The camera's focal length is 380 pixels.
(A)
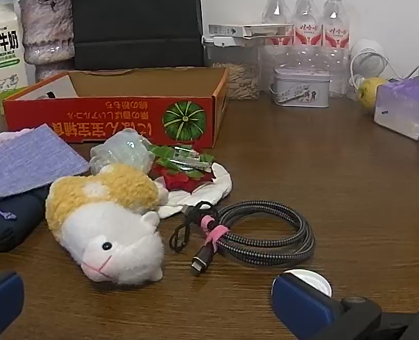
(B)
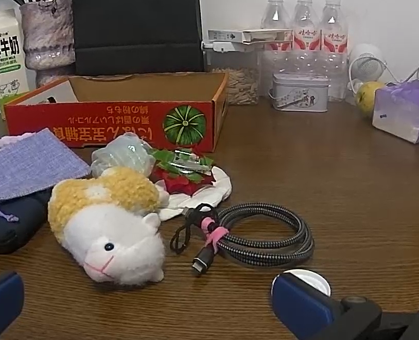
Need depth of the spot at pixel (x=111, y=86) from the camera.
roughly 72.6 cm
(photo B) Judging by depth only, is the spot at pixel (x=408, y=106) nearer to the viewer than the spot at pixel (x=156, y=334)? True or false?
false
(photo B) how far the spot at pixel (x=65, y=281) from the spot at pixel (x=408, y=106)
roughly 54.8 cm
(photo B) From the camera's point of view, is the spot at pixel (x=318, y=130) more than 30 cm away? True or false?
true
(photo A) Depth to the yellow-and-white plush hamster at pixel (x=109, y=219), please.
roughly 26.3 cm
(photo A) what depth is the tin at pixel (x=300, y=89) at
roughly 69.0 cm
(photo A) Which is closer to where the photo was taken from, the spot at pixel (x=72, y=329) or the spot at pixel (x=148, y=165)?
the spot at pixel (x=72, y=329)
